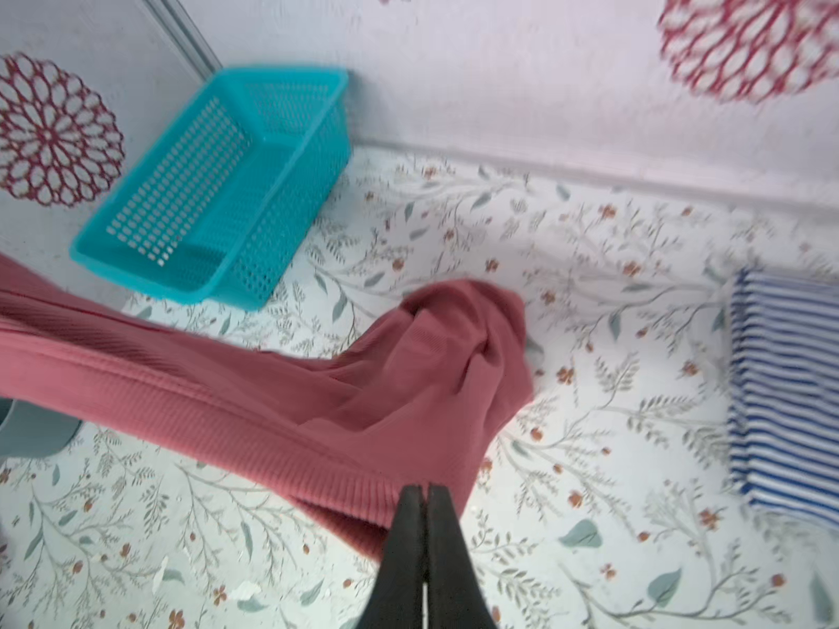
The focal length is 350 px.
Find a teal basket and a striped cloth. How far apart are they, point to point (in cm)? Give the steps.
Teal basket: pixel (197, 230), depth ≈ 55.8 cm
Striped cloth: pixel (830, 422), depth ≈ 26.6 cm
Gap across the image ≈ 69.9 cm
Depth gap = 55.8 - 26.6 = 29.2 cm
Total distance = √(gap across the image² + depth gap²) = √(69.9² + 29.2²) = 75.8 cm
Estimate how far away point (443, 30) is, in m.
0.41
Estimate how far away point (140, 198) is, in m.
0.49
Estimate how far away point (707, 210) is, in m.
0.38
